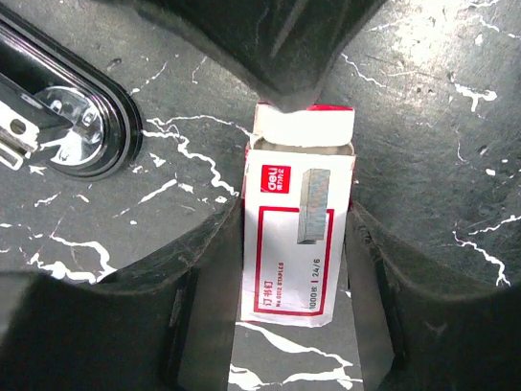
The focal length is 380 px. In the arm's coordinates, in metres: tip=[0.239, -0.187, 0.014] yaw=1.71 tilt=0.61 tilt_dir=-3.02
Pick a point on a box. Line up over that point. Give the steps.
Box: at (301, 156)
Going straight down, the gripper lands at: (294, 211)
Offset right in the image ≈ 0.002 m
Offset up in the image ≈ 0.026 m
Image right, in the arm's axes = (cos(yaw), sin(yaw)) = (cos(1.71), sin(1.71)) = (-0.139, 0.990)
Image up, in the arm's axes = (-sin(yaw), cos(yaw)) = (-0.990, -0.139)
Move = offset right × image right + offset up × image up = 0.002 × (-0.139, 0.990) + 0.026 × (-0.990, -0.139) = (-0.026, -0.002) m
New position = tip + move = (0.239, -0.187) + (-0.026, -0.002) = (0.213, -0.189) m
Length of the move = √((-0.026)² + (-0.002)²) = 0.026 m
Lined up already (within 0.02 m)? 0.026 ≥ 0.02, so no
